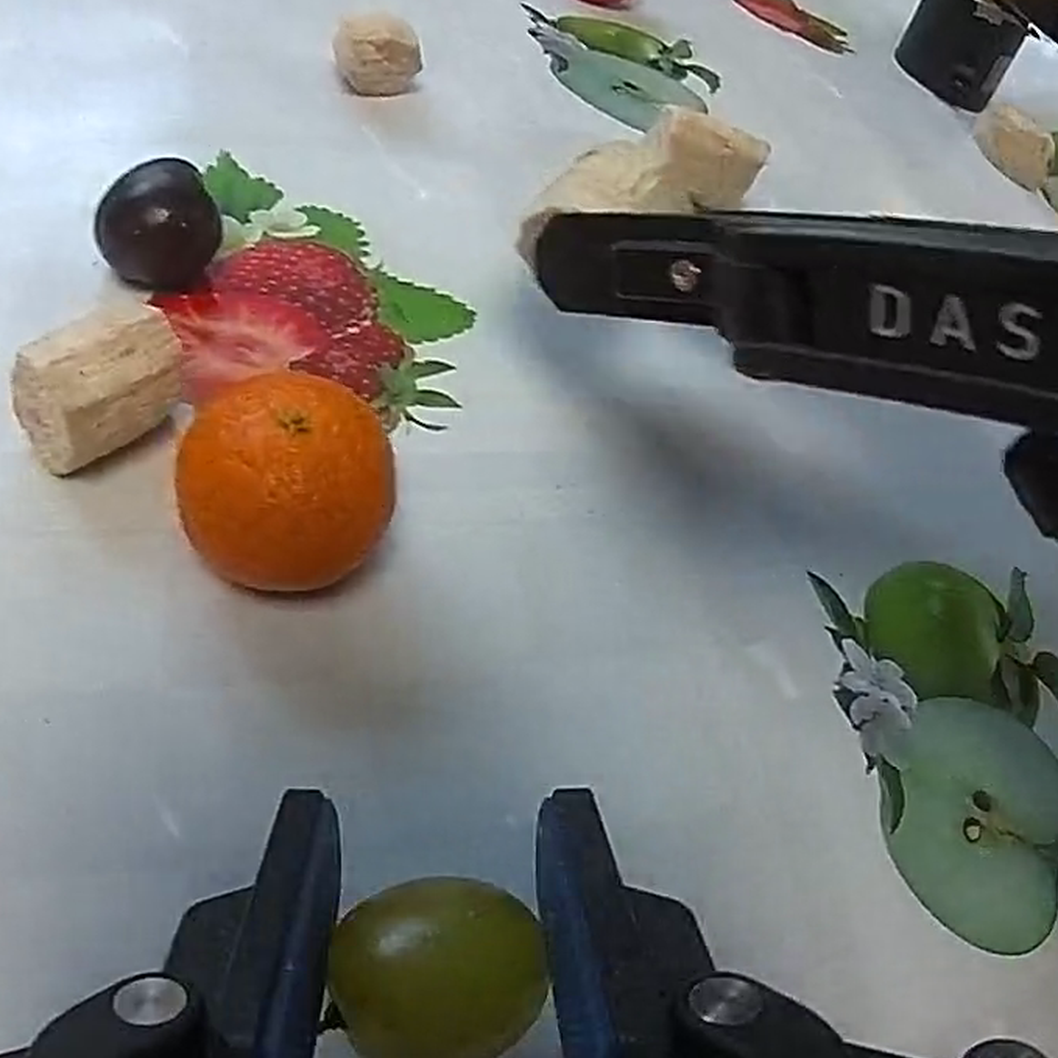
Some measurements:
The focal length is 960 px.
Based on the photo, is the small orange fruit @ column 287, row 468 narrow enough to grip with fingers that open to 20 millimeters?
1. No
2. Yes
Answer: 1. No
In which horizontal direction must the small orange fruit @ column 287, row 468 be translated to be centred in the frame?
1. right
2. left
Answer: 1. right
